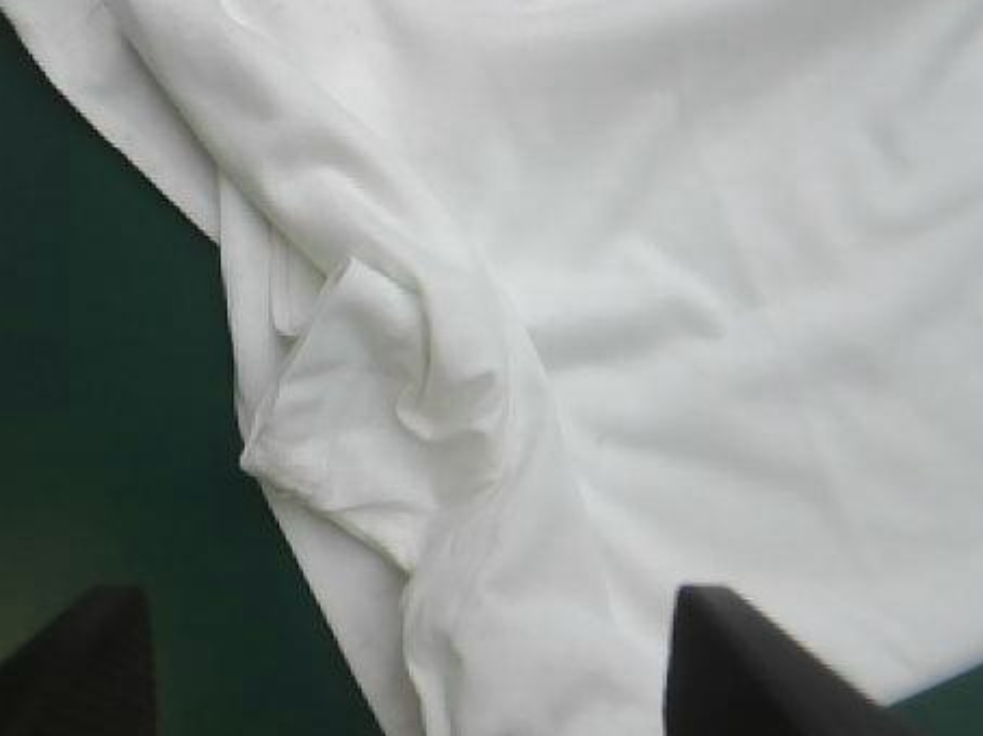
What is the projected distance from the fingertips to the T-shirt near (663, 247) along the approach direction?
Options: 1.3 inches | 4.3 inches | 7.9 inches | 2.4 inches
7.9 inches
The T-shirt near (663, 247) sideways from the fingers: how far?
Options: left by 2.9 inches | right by 2.9 inches
right by 2.9 inches
